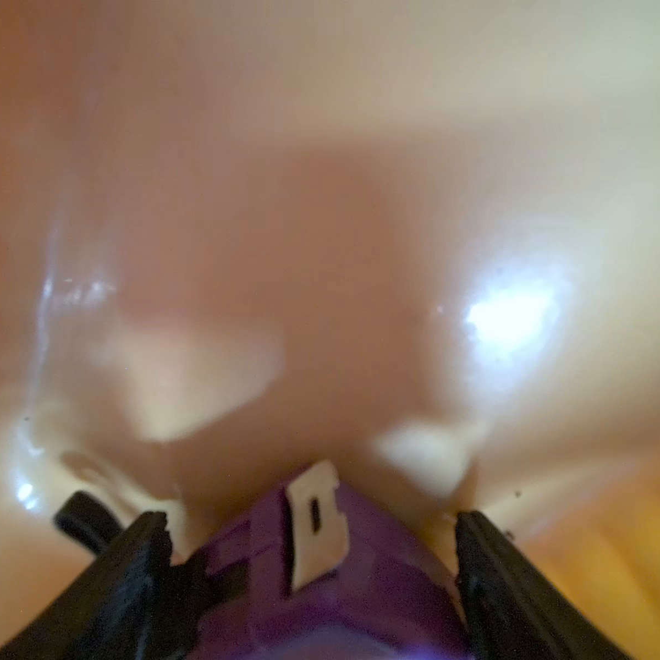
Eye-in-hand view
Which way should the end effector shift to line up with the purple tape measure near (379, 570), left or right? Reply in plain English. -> Right, I think.
